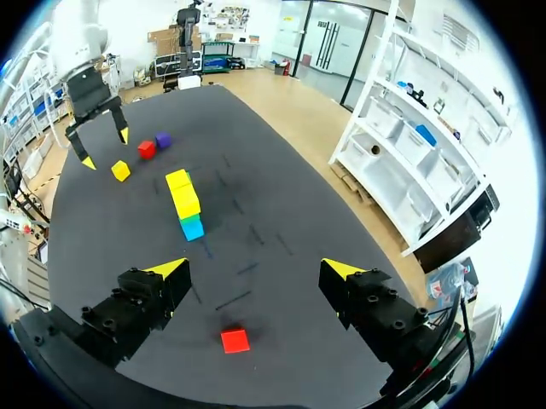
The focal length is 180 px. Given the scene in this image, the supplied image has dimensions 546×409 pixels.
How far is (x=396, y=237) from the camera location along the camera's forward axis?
123.5 cm

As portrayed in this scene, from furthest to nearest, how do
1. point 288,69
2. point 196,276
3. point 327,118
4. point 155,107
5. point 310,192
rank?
point 288,69 → point 327,118 → point 155,107 → point 310,192 → point 196,276

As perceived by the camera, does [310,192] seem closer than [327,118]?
Yes

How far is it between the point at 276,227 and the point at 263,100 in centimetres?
243.7

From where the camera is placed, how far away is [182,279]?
0.317ft

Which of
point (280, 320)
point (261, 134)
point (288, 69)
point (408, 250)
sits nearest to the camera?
point (280, 320)

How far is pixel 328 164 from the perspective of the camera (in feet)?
5.383

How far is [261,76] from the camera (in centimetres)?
304.8

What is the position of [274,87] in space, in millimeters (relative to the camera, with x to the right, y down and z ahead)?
(221, -1943, 2708)

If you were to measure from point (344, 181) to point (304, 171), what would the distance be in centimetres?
129.9

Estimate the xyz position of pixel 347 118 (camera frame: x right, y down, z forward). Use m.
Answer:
(1.409, -1.326, 2.504)

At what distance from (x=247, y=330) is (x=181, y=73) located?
3.001 meters

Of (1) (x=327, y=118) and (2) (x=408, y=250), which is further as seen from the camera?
(1) (x=327, y=118)

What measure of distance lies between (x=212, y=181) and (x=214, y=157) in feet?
0.243

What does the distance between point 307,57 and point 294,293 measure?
4.049 metres

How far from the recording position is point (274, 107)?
2.171m

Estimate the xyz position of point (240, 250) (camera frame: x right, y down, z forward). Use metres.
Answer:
(-0.034, 0.082, 0.278)

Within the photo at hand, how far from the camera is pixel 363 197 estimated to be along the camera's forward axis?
1.392 m

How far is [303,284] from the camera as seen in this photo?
0.258 metres

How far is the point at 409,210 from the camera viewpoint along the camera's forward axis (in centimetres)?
105.0

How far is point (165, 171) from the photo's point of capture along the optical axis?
1.142 feet

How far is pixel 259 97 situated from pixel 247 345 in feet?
8.911

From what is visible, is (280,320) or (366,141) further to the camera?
(366,141)
